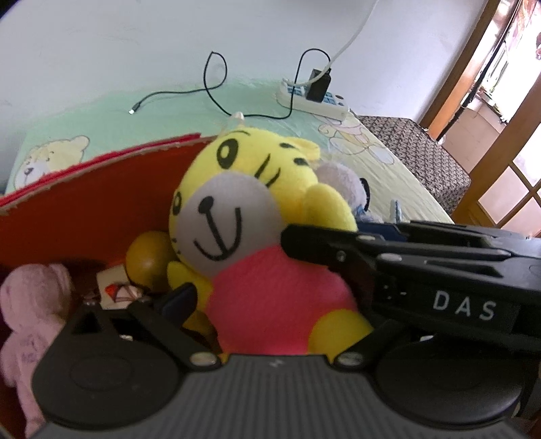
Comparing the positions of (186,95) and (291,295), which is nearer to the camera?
(291,295)

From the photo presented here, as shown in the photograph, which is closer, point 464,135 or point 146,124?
point 146,124

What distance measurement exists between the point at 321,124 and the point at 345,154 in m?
0.102

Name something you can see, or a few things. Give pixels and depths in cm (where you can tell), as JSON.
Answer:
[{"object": "pink shirt", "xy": [257, 250], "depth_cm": 13.6}, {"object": "small white carton", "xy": [115, 290], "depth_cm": 16.7}, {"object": "pink plush", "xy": [30, 304]}, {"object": "red cardboard box", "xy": [85, 209], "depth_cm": 15.5}, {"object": "yellow ball", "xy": [149, 257], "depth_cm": 18.8}]

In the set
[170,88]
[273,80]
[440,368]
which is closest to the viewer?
[440,368]

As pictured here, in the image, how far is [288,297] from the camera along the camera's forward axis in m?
0.126

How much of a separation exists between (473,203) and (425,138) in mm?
571

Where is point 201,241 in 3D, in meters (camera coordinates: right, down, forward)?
(-0.045, 0.009, 0.143)

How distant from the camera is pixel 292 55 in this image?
55.7 centimetres

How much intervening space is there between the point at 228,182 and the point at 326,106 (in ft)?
1.574

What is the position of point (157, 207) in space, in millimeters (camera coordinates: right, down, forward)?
(-105, -17, 201)

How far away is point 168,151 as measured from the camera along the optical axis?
0.169 m

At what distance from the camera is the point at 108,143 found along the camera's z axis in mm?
328

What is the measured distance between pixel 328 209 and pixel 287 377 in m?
0.090

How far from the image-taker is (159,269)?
0.189 meters

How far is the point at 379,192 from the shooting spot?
42.6 cm

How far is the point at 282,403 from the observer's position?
4.5 centimetres

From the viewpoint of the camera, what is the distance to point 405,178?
48.9 cm
